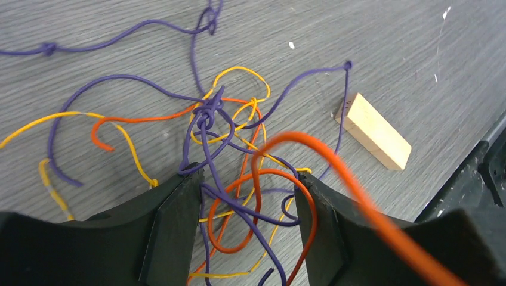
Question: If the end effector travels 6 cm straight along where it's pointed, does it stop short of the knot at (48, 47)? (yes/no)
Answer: no

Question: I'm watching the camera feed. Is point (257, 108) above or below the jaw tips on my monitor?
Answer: Point (257, 108) appears above the jaw tips in the camera image.

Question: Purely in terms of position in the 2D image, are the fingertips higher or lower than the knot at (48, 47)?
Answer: The fingertips are lower in the 2D image.

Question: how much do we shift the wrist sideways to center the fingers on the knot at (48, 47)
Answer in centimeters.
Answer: For the knot at (48, 47): 9.7 cm left.

